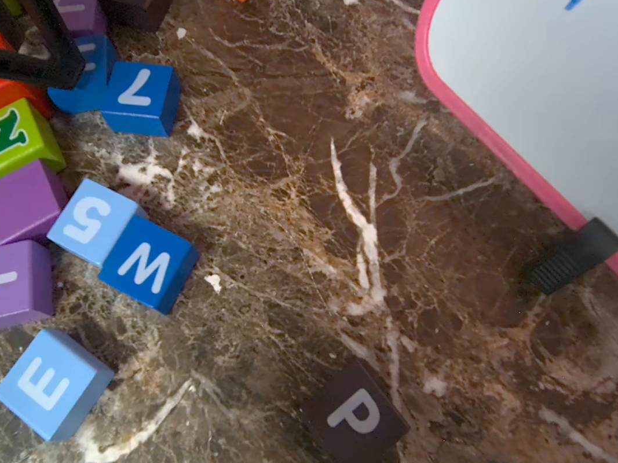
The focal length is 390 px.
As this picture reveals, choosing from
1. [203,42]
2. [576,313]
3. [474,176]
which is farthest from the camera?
[203,42]

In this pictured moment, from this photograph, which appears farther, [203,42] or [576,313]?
[203,42]

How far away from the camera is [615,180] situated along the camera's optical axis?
0.147 metres

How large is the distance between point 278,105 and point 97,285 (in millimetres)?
120

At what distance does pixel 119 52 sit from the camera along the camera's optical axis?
0.710ft

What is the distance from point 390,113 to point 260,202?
0.078m

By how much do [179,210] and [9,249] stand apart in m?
0.073

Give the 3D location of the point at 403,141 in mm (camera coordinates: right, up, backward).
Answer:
(45, 40, -199)

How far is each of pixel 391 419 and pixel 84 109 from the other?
20.0cm

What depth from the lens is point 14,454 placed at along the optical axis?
0.143 m

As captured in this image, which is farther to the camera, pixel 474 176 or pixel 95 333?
pixel 474 176

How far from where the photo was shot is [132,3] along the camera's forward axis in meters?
0.209

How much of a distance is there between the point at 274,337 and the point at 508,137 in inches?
4.76

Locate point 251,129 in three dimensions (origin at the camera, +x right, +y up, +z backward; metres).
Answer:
(-0.030, 0.047, -0.200)

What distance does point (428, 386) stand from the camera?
15.7 centimetres

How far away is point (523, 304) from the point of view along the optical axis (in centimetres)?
17.1

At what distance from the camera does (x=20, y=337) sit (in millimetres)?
159

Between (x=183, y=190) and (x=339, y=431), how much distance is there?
123mm

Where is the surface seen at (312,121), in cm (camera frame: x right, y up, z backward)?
(0.1, 5.1, -20.2)

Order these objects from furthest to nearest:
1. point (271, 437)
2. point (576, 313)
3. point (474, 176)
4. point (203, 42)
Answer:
point (203, 42) → point (474, 176) → point (576, 313) → point (271, 437)

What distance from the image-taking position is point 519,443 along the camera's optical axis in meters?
0.151

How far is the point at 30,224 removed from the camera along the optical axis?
162 millimetres

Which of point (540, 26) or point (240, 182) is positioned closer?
point (540, 26)
